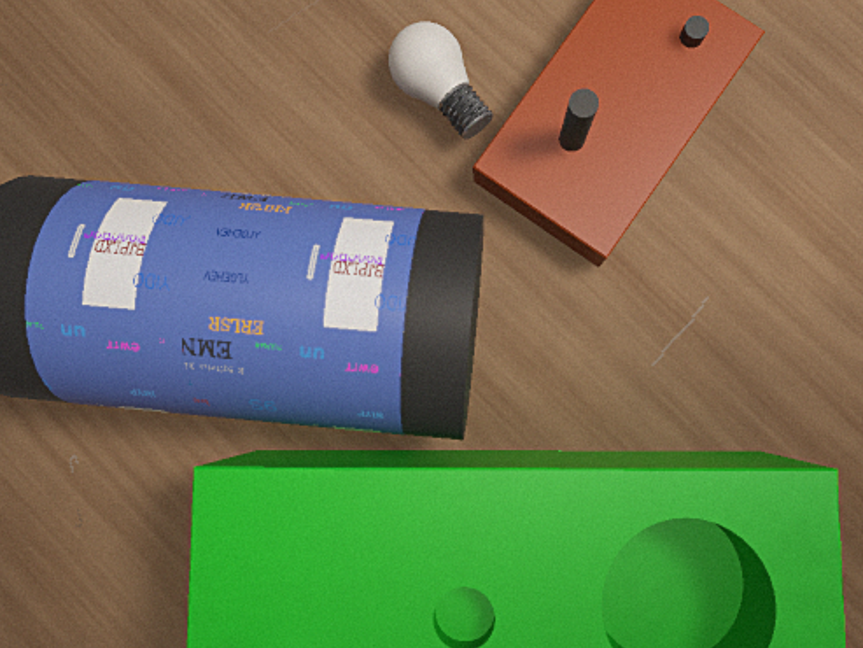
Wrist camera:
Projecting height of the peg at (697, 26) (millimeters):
6
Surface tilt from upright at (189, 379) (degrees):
47
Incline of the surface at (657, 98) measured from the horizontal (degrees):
0
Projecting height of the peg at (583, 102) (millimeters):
28
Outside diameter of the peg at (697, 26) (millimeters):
7
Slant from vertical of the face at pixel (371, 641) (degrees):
90
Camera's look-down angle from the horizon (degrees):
83
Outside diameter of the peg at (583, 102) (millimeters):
8
